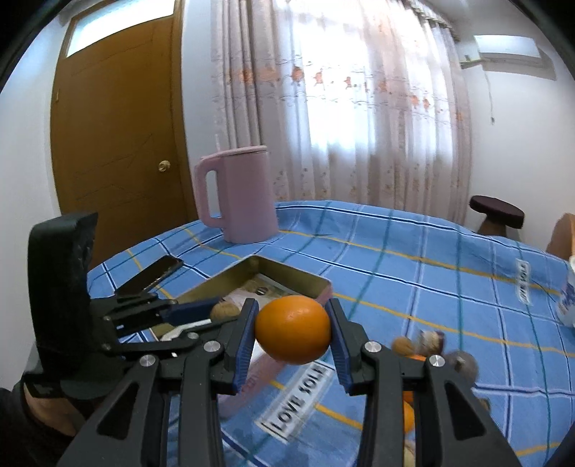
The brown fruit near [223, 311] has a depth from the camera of 17 centimeters.
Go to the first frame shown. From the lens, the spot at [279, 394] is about 18 centimeters away.
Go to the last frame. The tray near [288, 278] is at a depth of 32 centimeters.
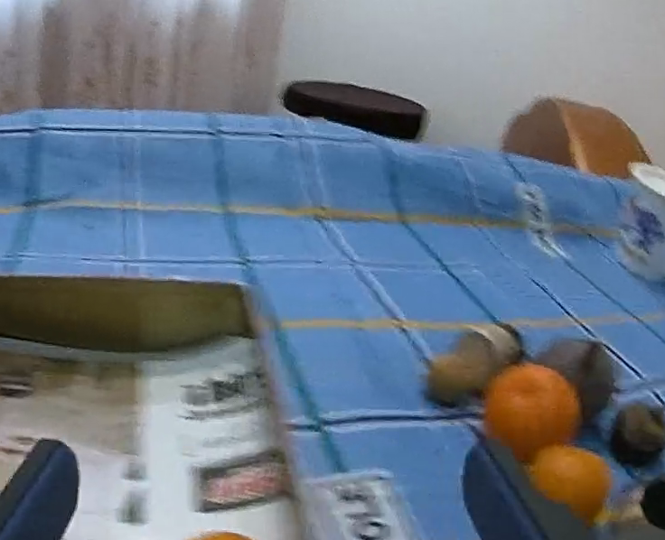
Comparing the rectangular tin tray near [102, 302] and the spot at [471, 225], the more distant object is the spot at [471, 225].
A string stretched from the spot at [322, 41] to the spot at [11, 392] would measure 258 centimeters.
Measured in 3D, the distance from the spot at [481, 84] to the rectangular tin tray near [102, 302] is 253 centimeters.
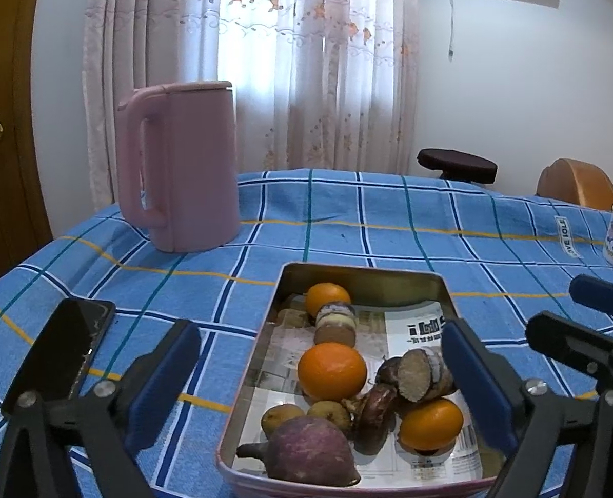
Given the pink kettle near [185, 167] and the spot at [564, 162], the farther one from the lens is the spot at [564, 162].
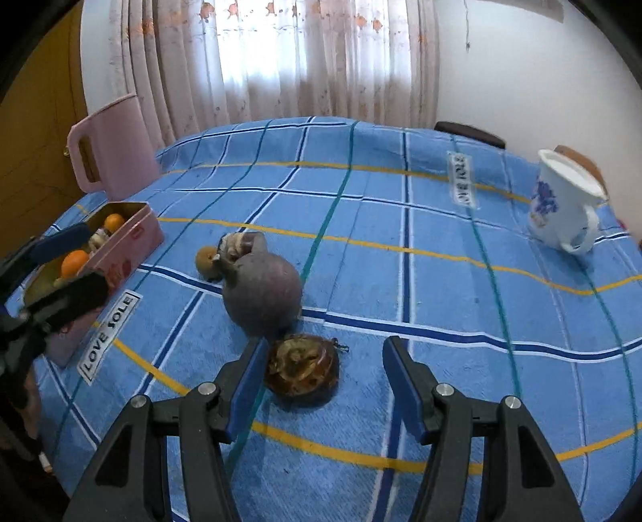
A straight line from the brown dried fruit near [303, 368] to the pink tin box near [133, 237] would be 22 centimeters long.
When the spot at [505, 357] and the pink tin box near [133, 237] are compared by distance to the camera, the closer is the spot at [505, 357].
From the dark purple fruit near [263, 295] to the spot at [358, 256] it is 9 centimeters.
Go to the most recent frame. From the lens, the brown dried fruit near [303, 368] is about 11 centimeters away.
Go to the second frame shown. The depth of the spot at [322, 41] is 252 centimeters.
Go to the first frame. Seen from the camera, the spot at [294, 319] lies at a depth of 9 centimeters.
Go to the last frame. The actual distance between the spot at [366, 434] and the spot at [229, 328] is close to 11 centimeters.
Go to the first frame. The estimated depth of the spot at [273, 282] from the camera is 34 centimeters.
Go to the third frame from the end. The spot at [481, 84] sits 246 centimeters from the camera.
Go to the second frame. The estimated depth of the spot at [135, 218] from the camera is 39 centimeters.
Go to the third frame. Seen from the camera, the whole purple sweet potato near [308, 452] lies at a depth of 12 centimeters.
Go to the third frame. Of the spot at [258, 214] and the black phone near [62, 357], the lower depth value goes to the black phone near [62, 357].
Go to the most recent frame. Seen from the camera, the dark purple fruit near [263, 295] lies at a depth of 13 centimeters.
